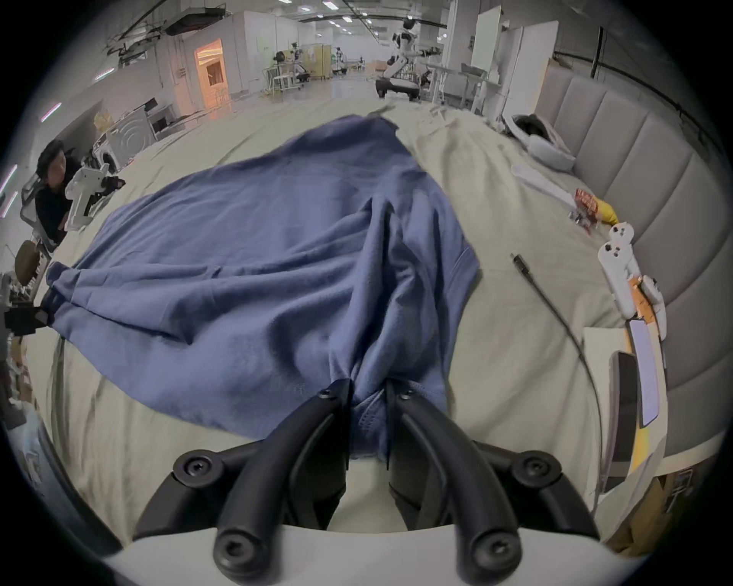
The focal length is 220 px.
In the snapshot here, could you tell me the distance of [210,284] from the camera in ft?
0.482

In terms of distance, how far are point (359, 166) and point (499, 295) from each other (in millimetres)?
211

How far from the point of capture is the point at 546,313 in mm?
159

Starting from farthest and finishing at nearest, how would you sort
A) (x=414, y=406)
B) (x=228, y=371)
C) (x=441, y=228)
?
(x=441, y=228) → (x=228, y=371) → (x=414, y=406)

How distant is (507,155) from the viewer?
0.336 meters

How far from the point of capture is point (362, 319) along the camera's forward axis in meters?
0.124

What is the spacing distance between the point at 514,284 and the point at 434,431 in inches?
6.71

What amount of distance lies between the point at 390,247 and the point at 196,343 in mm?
166

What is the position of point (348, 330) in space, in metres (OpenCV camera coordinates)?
(-0.010, 0.021, 0.122)

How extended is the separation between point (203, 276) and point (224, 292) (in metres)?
0.040

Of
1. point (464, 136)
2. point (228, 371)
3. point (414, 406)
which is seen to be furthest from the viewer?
point (464, 136)

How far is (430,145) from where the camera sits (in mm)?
312

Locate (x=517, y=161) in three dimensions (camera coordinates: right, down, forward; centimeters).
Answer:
(32.1, -28.2, 33.0)

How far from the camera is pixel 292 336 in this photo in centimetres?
13.6

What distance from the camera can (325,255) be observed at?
16.9cm

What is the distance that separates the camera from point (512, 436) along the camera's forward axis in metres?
0.110

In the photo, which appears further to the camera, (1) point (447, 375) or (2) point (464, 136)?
(2) point (464, 136)

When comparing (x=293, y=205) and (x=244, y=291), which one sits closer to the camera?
(x=244, y=291)

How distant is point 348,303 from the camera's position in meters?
0.145

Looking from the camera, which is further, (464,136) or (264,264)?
(464,136)

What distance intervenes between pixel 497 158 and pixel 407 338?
0.415 metres

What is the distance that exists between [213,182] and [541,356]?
426 mm

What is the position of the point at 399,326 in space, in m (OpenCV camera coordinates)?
(0.018, 0.018, 0.121)
